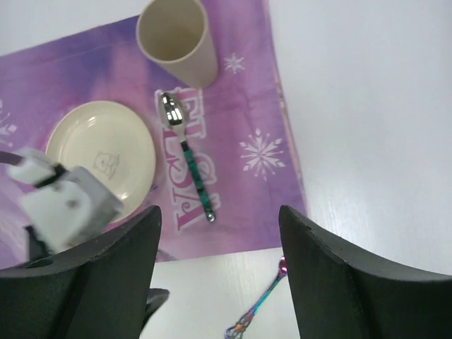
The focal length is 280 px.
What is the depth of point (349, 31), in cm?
40.7
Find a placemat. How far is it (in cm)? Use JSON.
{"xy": [239, 133], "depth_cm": 42.0}
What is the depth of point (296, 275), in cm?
11.4
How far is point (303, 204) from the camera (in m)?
0.40
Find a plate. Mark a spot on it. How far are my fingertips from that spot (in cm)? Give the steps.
Where the fingertips would meet: pixel (219, 209), depth ≈ 14.9 cm
Plate: pixel (101, 137), depth ≈ 46.0 cm
Forward = object depth − fingertip depth = 46.0 − 14.9 = 31.1 cm
Right of the fingertips ≈ -20.5 cm
Down from the fingertips ≈ -7.8 cm
Total distance = √(forward² + right² + down²) = √(31.1² + (-20.5)² + (-7.8)²) = 38.1 cm
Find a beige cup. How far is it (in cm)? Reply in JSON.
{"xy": [173, 32], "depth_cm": 37.0}
